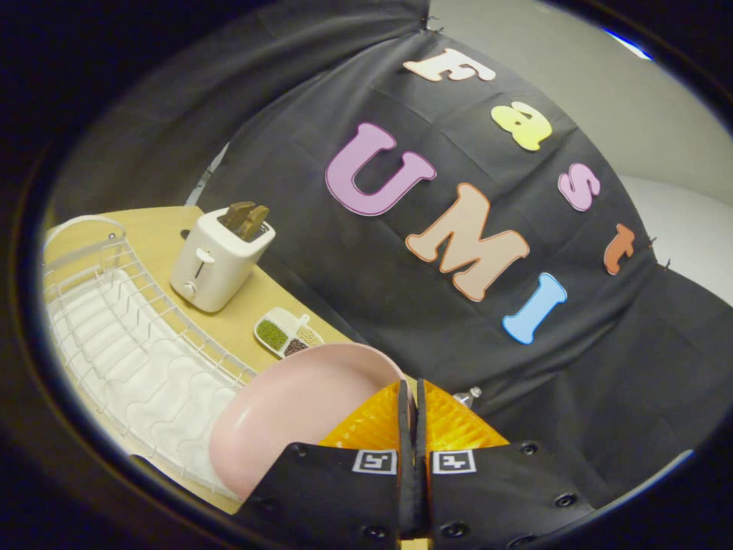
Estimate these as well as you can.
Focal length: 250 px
(1) What's the z-distance of the white toaster at pixel column 215, row 263 from the camera?
Solution: 39.1 cm
(2) Where along the depth axis is the small white divided dish at pixel column 288, row 334, counting from the camera?
Solution: 56.9 cm
(3) Is point column 284, row 348 at a shallower depth than point column 318, row 170?
Solution: Yes
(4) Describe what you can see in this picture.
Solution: A wide, round-edged view shows your gripper near a pink bowl-like dish, a white rack, a white toaster with brown slices in it and a small divided dish, with colourful letters on dark cloth behind.
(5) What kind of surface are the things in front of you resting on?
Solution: They are on a light yellowish, wood-coloured tabletop.
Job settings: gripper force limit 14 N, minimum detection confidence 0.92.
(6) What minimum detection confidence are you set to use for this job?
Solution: 0.92
